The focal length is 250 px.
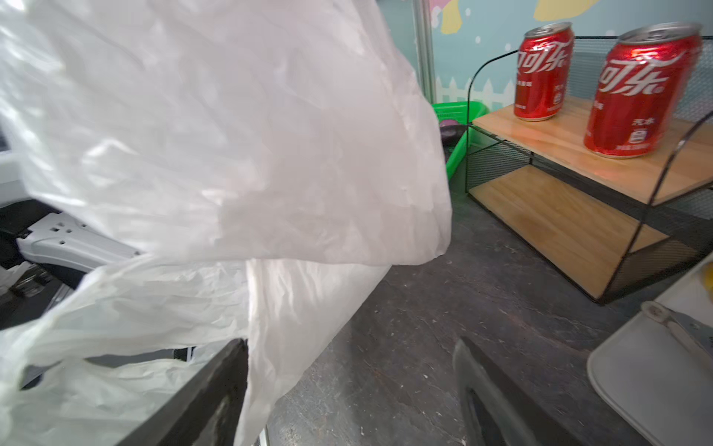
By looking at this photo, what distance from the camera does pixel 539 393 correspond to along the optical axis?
0.955ft

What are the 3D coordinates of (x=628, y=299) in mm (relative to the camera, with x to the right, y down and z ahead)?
(371, 108, 332)

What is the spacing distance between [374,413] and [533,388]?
0.193 m

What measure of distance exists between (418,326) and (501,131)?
0.327 meters

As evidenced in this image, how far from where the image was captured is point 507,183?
0.539 metres

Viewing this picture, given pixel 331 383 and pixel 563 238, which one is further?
pixel 563 238

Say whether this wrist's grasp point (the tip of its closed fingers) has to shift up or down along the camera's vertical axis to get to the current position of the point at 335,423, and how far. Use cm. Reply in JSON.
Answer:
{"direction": "down", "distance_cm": 20.9}

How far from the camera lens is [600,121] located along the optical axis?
0.283m

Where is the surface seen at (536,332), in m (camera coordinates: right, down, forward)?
(0.252, 0.151, 0.336)

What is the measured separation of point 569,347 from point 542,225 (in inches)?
7.68

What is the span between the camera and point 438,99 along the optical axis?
32.38 inches

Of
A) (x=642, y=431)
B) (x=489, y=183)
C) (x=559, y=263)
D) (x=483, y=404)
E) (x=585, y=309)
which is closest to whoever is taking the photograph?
(x=483, y=404)

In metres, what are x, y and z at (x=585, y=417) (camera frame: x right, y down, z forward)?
(0.252, 0.205, 0.267)

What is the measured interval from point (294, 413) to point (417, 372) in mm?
180

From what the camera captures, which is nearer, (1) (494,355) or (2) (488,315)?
(1) (494,355)

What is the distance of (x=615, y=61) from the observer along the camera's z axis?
25.2 cm

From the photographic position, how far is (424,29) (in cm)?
72.0

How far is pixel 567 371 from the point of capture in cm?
29.8

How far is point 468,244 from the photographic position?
1.553 ft

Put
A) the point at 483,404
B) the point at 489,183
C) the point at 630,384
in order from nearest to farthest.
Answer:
the point at 483,404, the point at 630,384, the point at 489,183

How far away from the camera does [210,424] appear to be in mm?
77

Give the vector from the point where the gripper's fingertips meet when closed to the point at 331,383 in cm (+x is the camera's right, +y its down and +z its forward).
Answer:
(-2.6, 18.3, 27.1)

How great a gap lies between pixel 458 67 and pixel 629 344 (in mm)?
669

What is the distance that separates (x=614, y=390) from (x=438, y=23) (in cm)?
79.6

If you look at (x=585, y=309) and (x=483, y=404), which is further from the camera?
(x=585, y=309)

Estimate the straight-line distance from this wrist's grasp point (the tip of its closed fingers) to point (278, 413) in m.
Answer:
0.355

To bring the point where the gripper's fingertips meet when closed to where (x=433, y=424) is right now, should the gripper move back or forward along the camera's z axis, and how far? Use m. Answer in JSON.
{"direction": "forward", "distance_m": 0.205}
